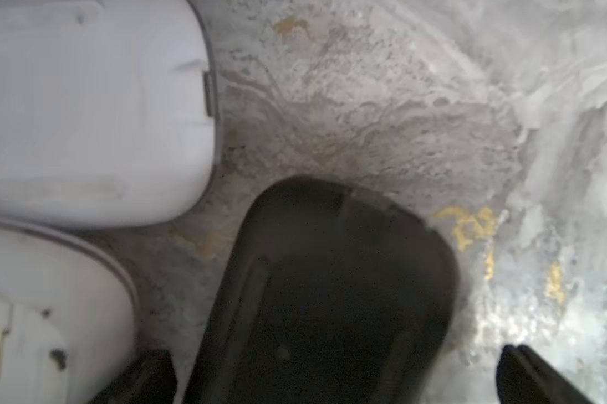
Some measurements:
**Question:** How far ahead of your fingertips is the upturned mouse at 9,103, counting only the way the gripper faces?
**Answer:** 1.0 cm

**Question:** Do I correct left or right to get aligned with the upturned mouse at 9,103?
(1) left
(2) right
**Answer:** 1

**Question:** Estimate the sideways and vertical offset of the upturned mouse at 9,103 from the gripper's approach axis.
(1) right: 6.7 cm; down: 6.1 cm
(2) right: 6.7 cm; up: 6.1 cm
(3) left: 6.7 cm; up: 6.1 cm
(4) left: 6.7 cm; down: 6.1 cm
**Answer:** 3

